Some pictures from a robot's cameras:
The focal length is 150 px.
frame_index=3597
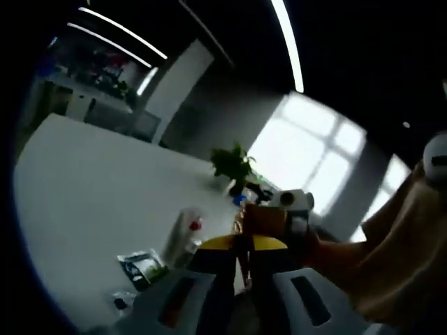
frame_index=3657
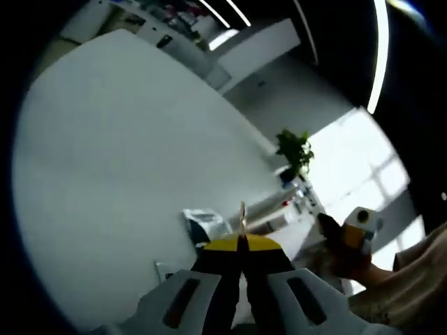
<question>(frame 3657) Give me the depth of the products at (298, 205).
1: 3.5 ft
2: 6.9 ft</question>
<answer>1: 3.5 ft</answer>
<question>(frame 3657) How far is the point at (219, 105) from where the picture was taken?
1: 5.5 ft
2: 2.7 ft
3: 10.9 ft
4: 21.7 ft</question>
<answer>2: 2.7 ft</answer>
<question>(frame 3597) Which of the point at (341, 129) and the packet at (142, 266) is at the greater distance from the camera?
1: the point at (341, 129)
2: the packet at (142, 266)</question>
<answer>1: the point at (341, 129)</answer>
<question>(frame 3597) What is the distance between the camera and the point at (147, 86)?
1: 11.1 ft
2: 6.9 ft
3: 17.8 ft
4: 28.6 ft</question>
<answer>2: 6.9 ft</answer>
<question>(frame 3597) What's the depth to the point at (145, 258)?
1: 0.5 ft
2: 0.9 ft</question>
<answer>2: 0.9 ft</answer>
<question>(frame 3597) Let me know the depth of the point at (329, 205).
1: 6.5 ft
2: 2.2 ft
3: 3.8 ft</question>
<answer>1: 6.5 ft</answer>
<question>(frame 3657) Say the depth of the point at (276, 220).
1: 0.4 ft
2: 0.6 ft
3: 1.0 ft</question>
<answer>3: 1.0 ft</answer>
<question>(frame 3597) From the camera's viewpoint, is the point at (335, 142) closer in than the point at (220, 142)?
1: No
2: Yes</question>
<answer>2: Yes</answer>
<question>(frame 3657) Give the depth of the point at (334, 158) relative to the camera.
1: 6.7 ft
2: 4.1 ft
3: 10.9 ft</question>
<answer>1: 6.7 ft</answer>
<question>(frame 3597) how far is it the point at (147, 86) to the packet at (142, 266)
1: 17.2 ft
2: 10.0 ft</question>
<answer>2: 10.0 ft</answer>
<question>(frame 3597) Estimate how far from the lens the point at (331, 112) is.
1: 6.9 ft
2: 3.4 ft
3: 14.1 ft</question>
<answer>1: 6.9 ft</answer>
